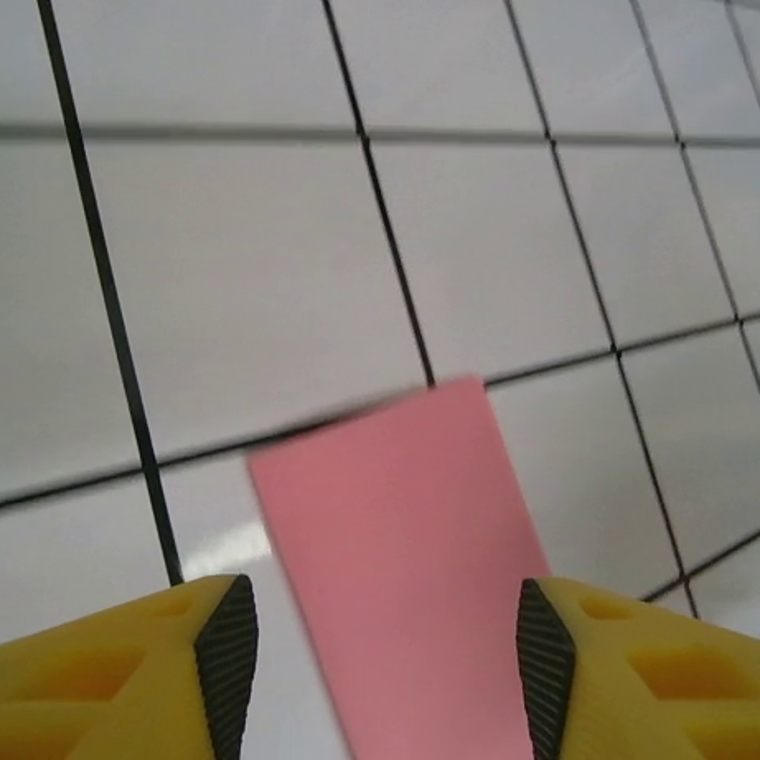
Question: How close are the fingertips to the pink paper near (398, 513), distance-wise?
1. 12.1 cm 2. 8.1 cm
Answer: 1. 12.1 cm

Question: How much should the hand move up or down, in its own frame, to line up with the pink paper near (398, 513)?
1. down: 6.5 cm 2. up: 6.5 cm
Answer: 1. down: 6.5 cm

